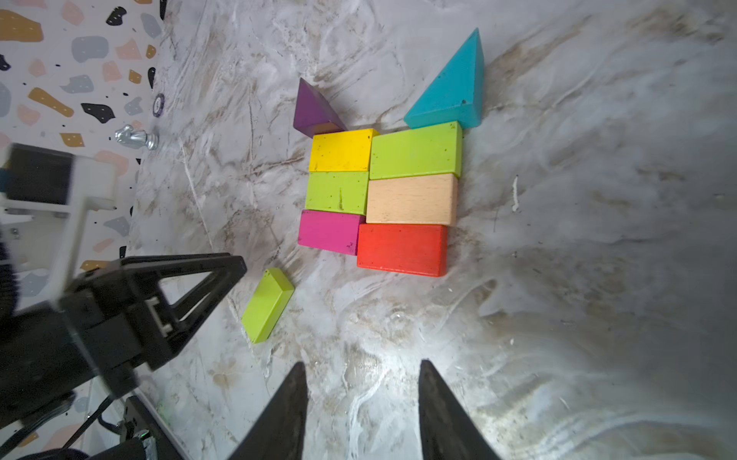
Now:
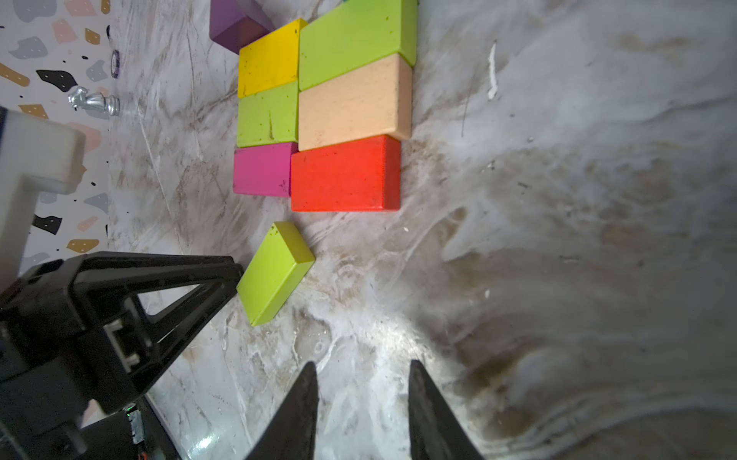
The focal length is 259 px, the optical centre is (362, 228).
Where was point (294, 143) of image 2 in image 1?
[362, 216]
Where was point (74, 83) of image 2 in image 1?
[112, 116]
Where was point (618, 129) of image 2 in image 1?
[594, 245]
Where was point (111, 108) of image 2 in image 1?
[150, 144]
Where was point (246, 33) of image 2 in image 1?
[323, 127]
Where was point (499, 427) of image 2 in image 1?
[521, 439]
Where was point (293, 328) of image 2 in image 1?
[343, 360]
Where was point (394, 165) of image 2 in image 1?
[444, 244]
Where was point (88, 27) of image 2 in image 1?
[133, 68]
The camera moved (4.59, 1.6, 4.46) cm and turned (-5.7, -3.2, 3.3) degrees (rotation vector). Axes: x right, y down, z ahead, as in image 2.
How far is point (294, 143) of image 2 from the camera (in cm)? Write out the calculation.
Match in image 1: (362, 216)
Lens distortion: small
With the camera's turn undone = (362, 216) rotated by (5.7, 3.2, -3.3) degrees = (375, 190)
Shift in x = 375 - 294 = 81 px
Pixels from centre = 375 - 362 = 13 px
Depth = (focal length × move right - pixels from centre × move ahead) / shift = (259 × 4.59 - 13 × 4.46) / 81 = (1188.81 - 57.98) / 81 = 1130.83 / 81 = 14.0 cm
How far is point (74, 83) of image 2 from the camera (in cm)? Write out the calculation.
Match in image 1: (112, 116)
Lens distortion: small, but non-square pixels can throw off triangulation
Estimated depth ≈ 45.5 cm
